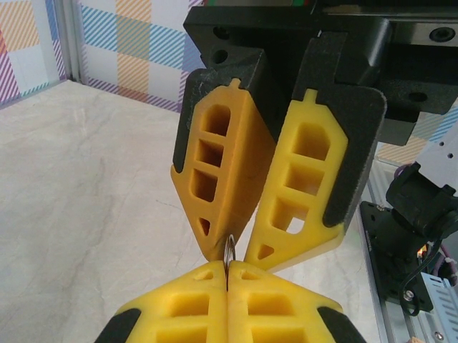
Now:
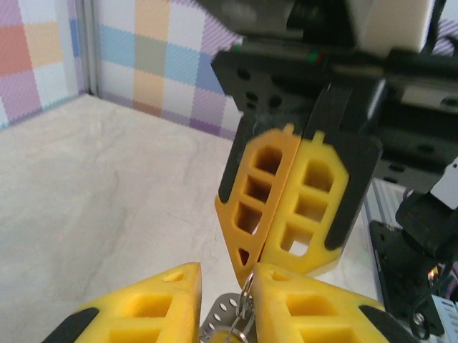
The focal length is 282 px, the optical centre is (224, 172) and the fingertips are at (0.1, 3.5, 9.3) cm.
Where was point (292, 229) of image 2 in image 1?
[287, 205]
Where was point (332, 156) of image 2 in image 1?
[327, 117]
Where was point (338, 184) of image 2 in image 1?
[336, 150]
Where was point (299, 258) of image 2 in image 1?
[294, 236]
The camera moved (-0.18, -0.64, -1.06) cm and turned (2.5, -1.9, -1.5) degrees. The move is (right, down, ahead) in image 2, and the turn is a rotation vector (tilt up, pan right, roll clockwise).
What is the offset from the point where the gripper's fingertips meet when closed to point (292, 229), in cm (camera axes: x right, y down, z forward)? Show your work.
In image 1: (287, 205)
Lens distortion: small
With the camera's turn undone = (287, 205) rotated by (-2.5, 1.9, 1.5) degrees = (296, 220)
Shift in y = 220 - 229 = -9 px, too small to triangulate
Depth ≈ 10.0 cm
Right of the camera = (x - centre x) * depth / focal length = (292 - 224) * 10.0 / 282 = 2.4 cm
Down from the camera = (y - centre y) * depth / focal length = (229 - 172) * 10.0 / 282 = 2.0 cm
From the fingertips = (right, down, depth) - fingertips = (2.4, 2.0, 10.0) - (0.1, 3.5, 9.3) = (2.3, -1.5, 0.7) cm
If I closed now, would that point be between the fingertips? maybe
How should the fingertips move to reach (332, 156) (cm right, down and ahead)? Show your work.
In image 1: (327, 117)
Lens distortion: small
With the camera's turn undone = (327, 117) rotated by (-2.5, 1.9, 1.5) degrees = (338, 132)
Shift in y = 132 - 156 = -24 px
Pixels from centre = 132 - 172 = -40 px
Depth = (focal length * move down - pixels from centre * move ahead) / shift = (282 * (-0.64) - (-40) * (-1.06)) / (-24) = (-180.48 - 42.4) / (-24) = -222.88 / (-24) = 9.3 cm
Right of the camera = (x - centre x) * depth / focal length = (332 - 224) * 9.3 / 282 = 3.6 cm
Down from the camera = (y - centre y) * depth / focal length = (156 - 172) * 9.3 / 282 = -0.5 cm
From the fingertips = (right, down, depth) - fingertips = (3.6, -0.5, 9.3) - (0.1, 3.5, 9.3) = (3.5, -4.0, 0.0) cm
If I closed now, would that point be between the fingertips? no
